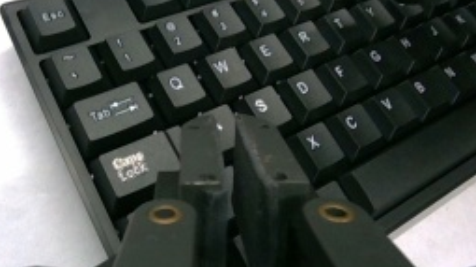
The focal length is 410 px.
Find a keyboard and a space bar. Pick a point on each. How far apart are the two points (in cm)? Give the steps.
Keyboard: pixel (262, 30), depth ~ 15.5 cm
Space bar: pixel (419, 159), depth ~ 14.3 cm
Difference across the image ~ 7.2 cm
Depth difference = 15.5 - 14.3 = 1.2 cm
Distance = sqrt(difference across the image**2 + depth difference**2) = sqrt(7.2**2 + 1.2**2) = 7.3 cm
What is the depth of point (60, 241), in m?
0.124
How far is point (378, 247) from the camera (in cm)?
6.0
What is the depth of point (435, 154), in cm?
14.6
